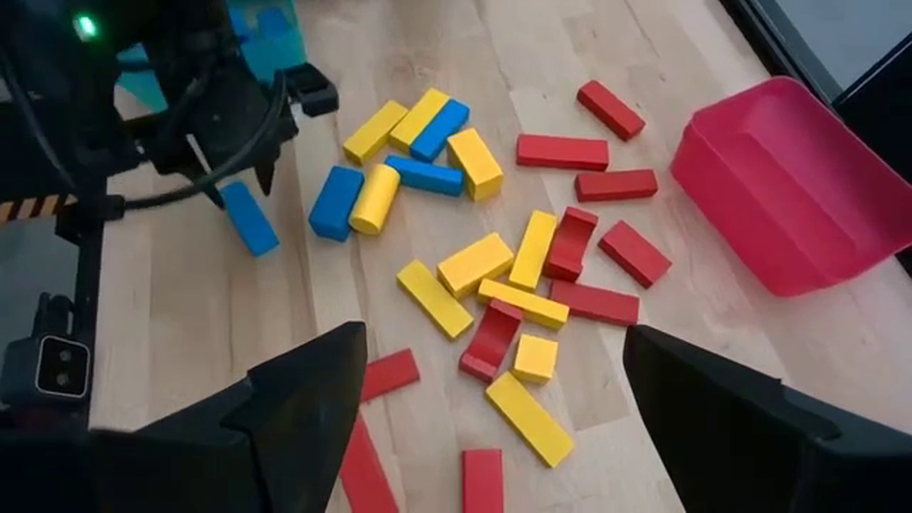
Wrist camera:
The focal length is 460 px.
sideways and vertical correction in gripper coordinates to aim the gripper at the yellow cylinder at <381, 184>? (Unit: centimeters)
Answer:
8.1 cm to the left, then 2.9 cm down.
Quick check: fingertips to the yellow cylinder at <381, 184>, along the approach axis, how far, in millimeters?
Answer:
Roughly 327 mm.
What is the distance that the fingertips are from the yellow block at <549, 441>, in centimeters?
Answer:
Roughly 27.6 cm.
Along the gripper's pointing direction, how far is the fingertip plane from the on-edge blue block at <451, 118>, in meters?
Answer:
Roughly 0.400 m.
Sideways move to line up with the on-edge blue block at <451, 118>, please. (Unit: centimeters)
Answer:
1.7 cm to the left.
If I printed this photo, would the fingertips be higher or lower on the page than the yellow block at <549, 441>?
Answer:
Higher.
